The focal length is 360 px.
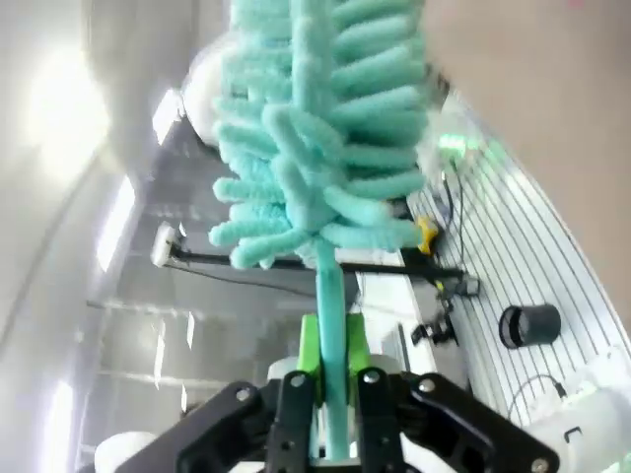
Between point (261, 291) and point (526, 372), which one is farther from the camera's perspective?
point (261, 291)

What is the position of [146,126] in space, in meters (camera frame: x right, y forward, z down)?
(-1.928, 3.563, -1.338)

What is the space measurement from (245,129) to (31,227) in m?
2.34

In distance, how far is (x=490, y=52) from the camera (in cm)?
55.5

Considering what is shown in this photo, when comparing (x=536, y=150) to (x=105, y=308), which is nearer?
(x=536, y=150)

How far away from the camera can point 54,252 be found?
2.00m

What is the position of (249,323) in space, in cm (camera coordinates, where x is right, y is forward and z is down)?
(-57.0, 296.4, 68.2)

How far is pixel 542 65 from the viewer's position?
425 millimetres

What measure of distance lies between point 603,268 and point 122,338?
297.1 centimetres

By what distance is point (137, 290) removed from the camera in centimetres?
281.9

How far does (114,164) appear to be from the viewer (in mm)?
2916

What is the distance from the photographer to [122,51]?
253.1 centimetres

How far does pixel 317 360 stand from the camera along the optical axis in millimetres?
118

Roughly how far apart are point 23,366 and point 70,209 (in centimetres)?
119.1

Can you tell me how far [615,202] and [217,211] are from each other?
377.8cm

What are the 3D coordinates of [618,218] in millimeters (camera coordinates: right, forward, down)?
(362, 314, -31)

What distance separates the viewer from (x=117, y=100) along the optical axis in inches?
105.76

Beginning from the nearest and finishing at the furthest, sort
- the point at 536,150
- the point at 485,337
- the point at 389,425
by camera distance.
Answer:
1. the point at 389,425
2. the point at 536,150
3. the point at 485,337

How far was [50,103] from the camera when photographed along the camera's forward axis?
167.7cm

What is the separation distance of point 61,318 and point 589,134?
2.92 m

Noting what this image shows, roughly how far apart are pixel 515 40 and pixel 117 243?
3454mm

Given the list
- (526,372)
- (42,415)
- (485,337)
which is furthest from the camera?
(42,415)
